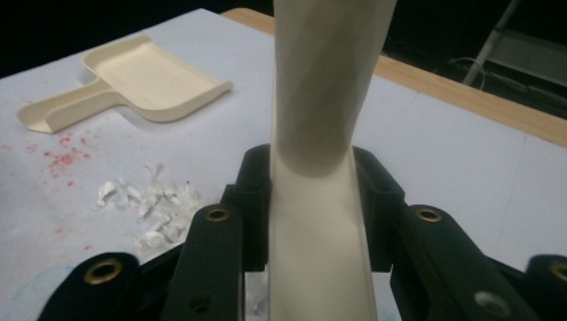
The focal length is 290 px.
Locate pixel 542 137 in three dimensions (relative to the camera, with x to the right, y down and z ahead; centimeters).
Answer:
(29.4, -2.6, 32.8)

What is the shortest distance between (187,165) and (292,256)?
8.05 inches

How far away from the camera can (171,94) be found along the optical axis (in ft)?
1.075

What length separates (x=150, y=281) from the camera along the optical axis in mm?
64

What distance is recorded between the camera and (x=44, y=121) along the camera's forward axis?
281 millimetres

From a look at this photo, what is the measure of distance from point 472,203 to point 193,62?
1.158 ft

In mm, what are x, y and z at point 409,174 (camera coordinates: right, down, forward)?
(115, 13, 264)

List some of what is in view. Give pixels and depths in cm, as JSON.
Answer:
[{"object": "cream handle", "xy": [321, 80], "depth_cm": 7.1}]

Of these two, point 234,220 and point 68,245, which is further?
point 68,245

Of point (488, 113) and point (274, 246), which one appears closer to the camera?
point (274, 246)

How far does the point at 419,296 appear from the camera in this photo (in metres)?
0.064

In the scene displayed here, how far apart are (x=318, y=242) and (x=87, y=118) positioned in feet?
1.019

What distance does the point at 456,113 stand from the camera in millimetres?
331

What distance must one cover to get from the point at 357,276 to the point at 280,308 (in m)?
0.021

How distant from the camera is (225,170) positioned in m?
0.257

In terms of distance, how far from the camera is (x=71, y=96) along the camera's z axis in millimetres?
294

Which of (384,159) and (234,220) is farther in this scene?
(384,159)

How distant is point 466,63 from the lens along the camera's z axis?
1437 mm
